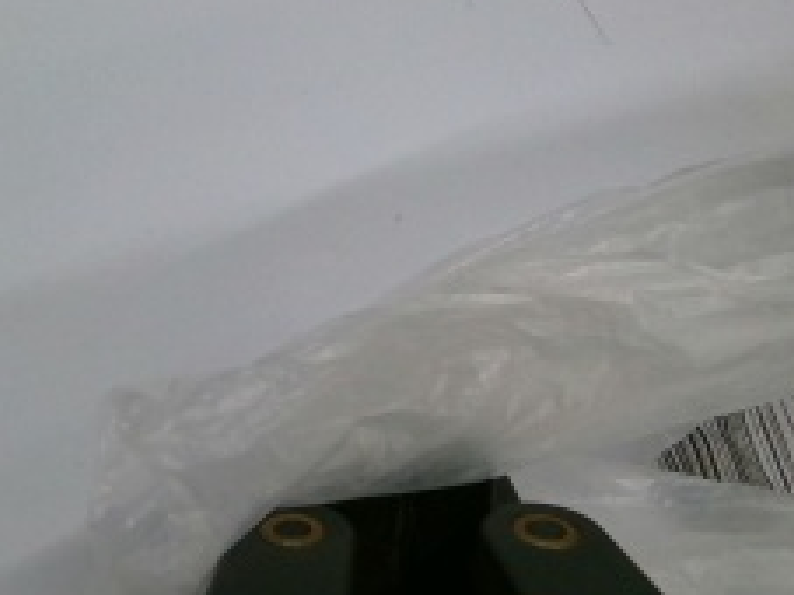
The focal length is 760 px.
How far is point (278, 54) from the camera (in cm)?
12.6
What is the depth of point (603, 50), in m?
0.146
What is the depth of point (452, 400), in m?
0.093
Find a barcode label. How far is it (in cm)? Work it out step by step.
Position in the image: (785, 446)
Edges: (749, 412), (770, 486)
Apparent size = sqrt((770 - 749)^2 + (486 - 412)^2) = 77 px
Physical size ≈ 1.1 cm
Distance from the camera = focal length * physical size / apparent size = 760 * 1.1 / 77 = 10.9 cm
